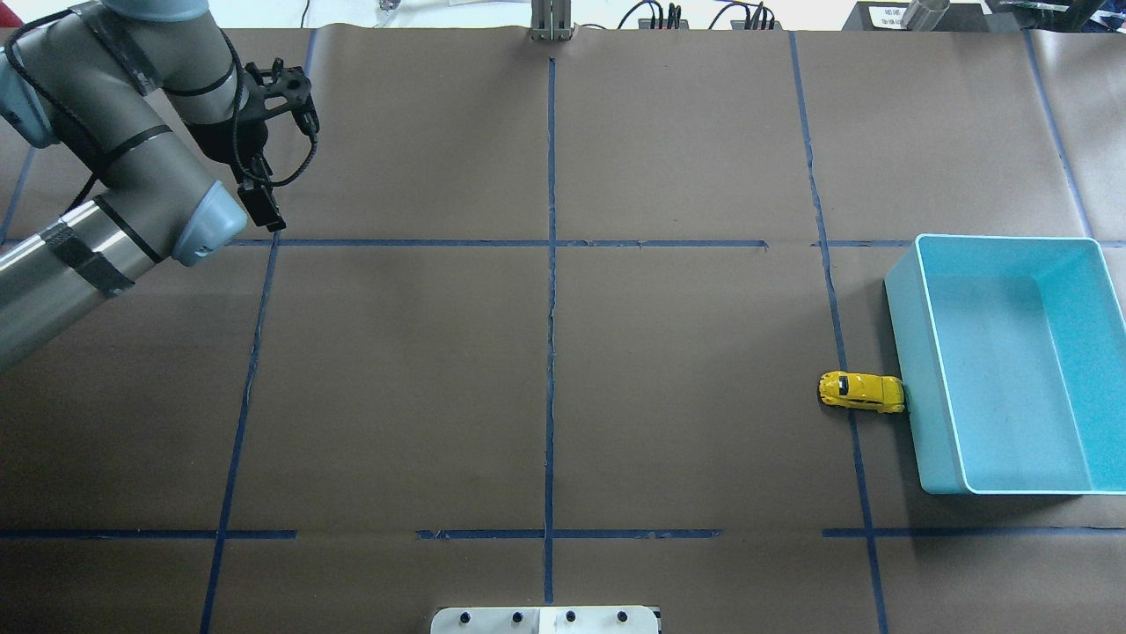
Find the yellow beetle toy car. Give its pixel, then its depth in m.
(845, 389), 0.791 m
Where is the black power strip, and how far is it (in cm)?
(765, 19), 112.8 cm
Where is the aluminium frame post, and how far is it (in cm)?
(550, 19), 99.0 cm
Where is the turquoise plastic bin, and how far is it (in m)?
(1012, 350), 0.837 m
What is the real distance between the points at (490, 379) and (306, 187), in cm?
41.6
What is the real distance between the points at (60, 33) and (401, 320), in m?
0.464
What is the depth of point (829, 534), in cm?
75.9
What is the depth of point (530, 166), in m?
0.942
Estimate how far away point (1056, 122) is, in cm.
98.0
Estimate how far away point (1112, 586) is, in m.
0.740
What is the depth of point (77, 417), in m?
0.797
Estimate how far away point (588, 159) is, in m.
0.946
